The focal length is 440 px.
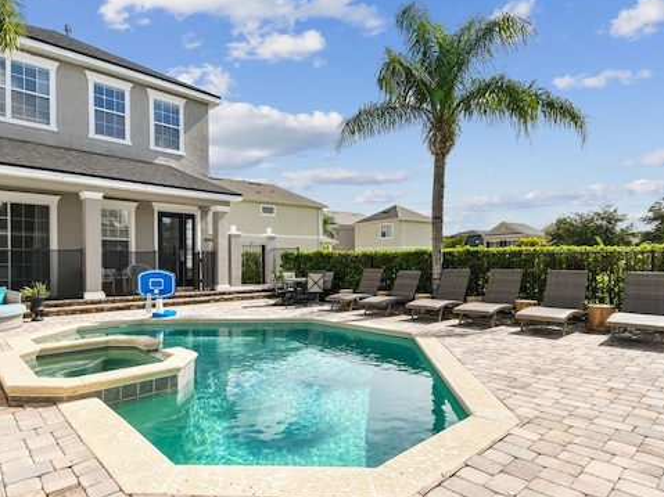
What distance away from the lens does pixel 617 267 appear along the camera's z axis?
1114 cm

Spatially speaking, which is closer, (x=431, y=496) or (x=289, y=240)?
(x=431, y=496)

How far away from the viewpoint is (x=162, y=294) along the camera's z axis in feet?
41.5

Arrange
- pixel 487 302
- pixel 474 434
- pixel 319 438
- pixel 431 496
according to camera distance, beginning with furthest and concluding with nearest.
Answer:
pixel 487 302 > pixel 319 438 > pixel 474 434 > pixel 431 496

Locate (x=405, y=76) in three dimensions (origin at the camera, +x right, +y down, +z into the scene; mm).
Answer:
(2104, -4984, 13053)

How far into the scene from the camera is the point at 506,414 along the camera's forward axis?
470 centimetres

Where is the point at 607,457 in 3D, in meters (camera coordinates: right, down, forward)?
(2.32, 1.77, 3.77)

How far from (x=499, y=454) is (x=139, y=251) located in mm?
15276

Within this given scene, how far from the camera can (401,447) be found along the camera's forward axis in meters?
4.64

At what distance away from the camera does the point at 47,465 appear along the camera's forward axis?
3391 mm

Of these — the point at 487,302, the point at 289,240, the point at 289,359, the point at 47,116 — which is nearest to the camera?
the point at 289,359

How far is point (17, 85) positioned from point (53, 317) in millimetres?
7970

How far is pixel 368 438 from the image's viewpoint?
4.89 meters

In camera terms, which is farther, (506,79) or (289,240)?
(289,240)

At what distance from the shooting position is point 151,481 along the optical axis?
3.11 m

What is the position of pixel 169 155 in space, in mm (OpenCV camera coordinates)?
(-6827, -3884, 18141)

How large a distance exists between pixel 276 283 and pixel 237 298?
212cm

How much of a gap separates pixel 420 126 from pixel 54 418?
1220cm

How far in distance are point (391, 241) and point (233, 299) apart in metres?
30.0

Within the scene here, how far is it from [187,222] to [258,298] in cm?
435

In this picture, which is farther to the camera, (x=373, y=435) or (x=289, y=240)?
(x=289, y=240)

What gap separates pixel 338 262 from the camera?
57.6 ft

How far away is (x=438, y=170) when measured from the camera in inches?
532
